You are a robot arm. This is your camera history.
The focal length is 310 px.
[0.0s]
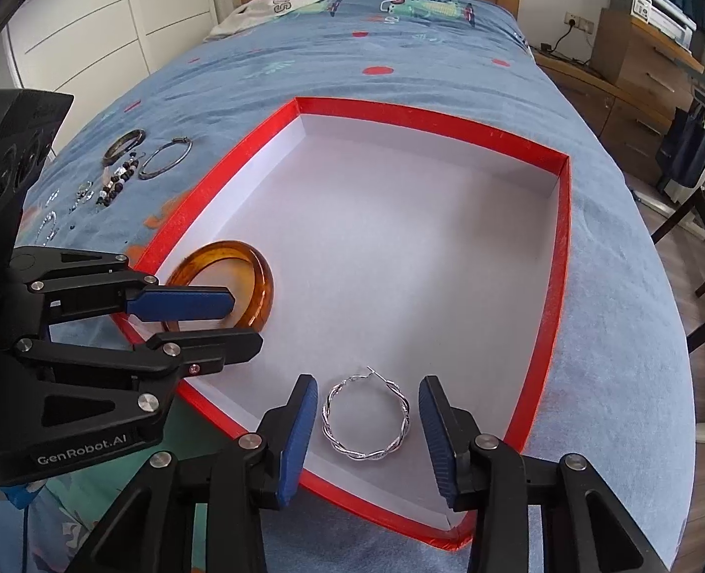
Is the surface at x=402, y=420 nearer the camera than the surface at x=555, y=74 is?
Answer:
Yes.
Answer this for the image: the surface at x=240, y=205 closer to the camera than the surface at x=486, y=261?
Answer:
No.
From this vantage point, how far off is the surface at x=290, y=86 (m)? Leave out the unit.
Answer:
0.344
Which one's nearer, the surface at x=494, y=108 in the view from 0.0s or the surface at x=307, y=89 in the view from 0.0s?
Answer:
surface at x=494, y=108 in the view from 0.0s
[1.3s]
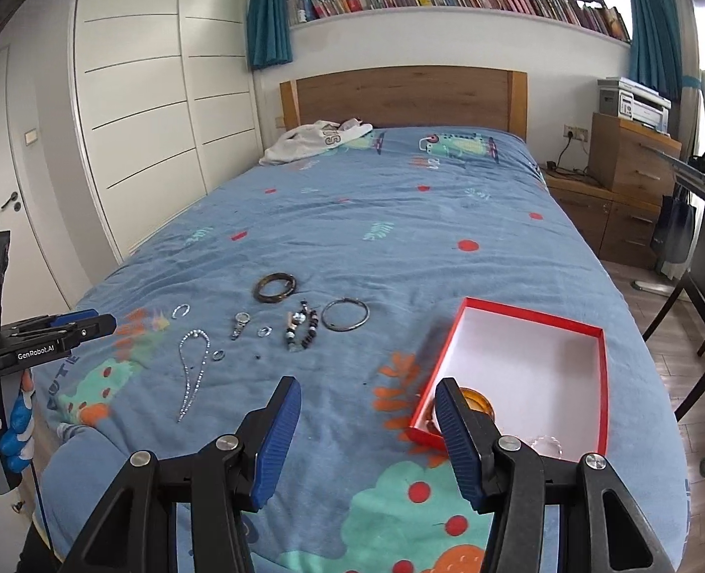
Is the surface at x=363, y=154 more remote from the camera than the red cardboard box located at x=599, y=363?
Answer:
Yes.
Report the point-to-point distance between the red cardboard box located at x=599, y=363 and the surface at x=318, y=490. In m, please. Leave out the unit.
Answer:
0.356
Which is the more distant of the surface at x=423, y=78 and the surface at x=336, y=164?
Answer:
surface at x=423, y=78
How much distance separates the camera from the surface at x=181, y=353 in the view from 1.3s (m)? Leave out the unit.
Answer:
0.437
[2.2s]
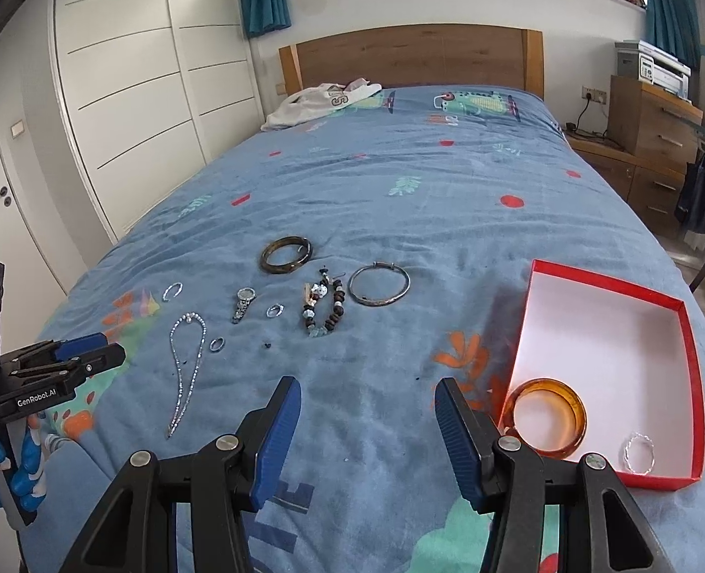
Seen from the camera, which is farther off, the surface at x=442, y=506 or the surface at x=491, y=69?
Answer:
surface at x=491, y=69
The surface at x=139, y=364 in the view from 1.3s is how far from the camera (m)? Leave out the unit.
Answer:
0.426
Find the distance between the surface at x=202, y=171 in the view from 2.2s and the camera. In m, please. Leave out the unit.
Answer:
1.057
